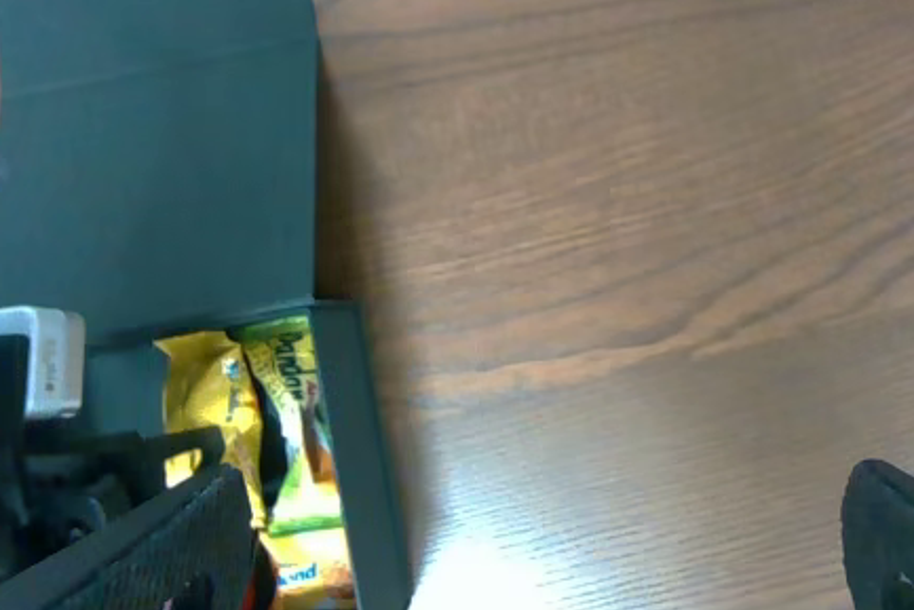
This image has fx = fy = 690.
- As seen in the picture, which way should the gripper move horizontally to close the gap between itself and the yellow Apollo snack packet seen at column 207, row 391?
- left
- Relative to the box seen at column 142, row 216, is the gripper positioned on the left or the right in this image?
- right
- In image coordinates, must the box seen at column 142, row 216 move up or down to reach the yellow Apollo snack packet seen at column 207, row 391?
- down
